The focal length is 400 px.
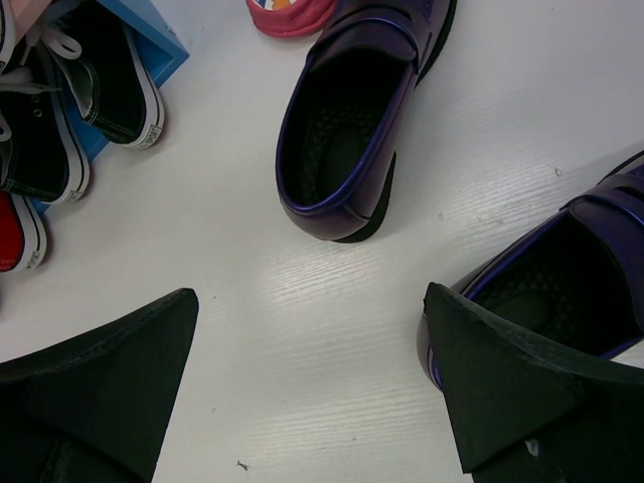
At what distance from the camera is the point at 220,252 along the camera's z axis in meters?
0.391

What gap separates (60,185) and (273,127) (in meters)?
0.232

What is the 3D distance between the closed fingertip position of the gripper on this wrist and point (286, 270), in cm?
22.0

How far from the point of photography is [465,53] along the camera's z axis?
1.069ft

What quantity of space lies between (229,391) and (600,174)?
0.362 metres

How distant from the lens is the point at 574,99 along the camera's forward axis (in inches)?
11.75

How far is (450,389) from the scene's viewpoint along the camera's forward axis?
0.401ft

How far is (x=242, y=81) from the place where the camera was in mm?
393

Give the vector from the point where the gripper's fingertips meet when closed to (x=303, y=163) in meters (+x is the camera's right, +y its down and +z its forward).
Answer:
(-0.011, -0.081, 0.157)

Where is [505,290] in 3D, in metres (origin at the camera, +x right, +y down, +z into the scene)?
(0.126, 0.032, 0.274)

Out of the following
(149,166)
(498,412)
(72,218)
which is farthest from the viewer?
(72,218)

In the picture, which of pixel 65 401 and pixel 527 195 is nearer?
pixel 65 401

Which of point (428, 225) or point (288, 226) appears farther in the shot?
point (288, 226)

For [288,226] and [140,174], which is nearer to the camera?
[288,226]

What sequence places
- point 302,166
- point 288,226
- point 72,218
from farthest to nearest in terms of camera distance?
point 72,218, point 288,226, point 302,166

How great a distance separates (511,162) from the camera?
0.310 meters

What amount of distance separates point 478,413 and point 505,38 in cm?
31.9

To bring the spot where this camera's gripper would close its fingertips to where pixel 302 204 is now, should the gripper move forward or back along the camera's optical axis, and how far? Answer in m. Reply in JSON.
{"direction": "forward", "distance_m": 0.104}

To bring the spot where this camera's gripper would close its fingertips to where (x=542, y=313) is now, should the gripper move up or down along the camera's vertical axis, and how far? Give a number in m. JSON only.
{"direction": "down", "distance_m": 0.028}

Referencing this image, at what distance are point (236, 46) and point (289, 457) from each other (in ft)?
1.303

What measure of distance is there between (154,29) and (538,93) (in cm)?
34.2

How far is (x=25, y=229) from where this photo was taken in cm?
43.1

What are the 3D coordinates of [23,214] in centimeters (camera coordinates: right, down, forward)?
(-33.5, -3.3, 43.9)

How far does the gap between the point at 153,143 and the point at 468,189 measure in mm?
323

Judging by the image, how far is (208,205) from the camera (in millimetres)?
398

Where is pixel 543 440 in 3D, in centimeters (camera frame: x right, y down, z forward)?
(3.9, 3.5, 7.0)

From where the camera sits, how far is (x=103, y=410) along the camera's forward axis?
87 mm
